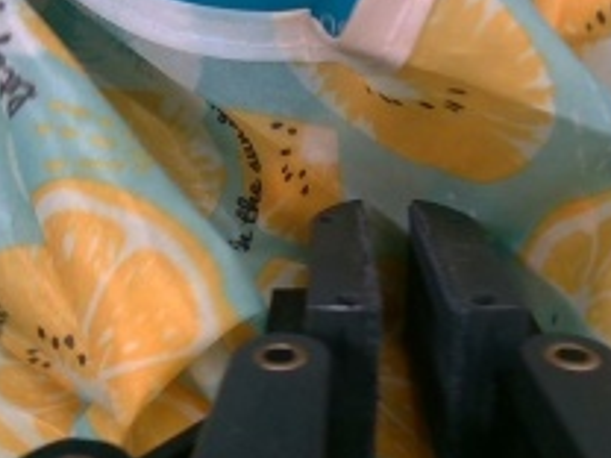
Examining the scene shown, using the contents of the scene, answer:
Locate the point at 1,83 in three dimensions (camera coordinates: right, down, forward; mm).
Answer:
(-46, -22, 99)

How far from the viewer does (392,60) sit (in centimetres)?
11.0

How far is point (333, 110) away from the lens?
105 millimetres

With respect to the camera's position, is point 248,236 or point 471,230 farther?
point 248,236

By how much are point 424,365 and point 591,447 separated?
32mm

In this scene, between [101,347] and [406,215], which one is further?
[406,215]

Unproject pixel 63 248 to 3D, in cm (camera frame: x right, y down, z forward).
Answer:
(-3.4, 0.3, 9.2)

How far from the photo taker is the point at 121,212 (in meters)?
0.09

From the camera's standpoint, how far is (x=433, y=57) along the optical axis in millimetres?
109

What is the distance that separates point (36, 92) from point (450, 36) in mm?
67

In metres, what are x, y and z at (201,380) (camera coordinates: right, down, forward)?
(-0.014, 0.021, 0.090)

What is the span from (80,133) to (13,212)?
17 mm

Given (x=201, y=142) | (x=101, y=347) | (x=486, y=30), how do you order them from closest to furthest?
(x=101, y=347) → (x=486, y=30) → (x=201, y=142)

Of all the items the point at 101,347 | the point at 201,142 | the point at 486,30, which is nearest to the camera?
the point at 101,347

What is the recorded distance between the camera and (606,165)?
9.2 cm

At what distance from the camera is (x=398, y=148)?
10.6cm

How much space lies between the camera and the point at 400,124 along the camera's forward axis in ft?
0.33

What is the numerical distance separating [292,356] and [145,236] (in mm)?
32

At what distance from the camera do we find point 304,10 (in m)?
0.11

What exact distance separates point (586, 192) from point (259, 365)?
0.206 ft

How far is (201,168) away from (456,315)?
2.66 inches

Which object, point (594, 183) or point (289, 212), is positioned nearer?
point (594, 183)

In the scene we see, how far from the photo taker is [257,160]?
113mm
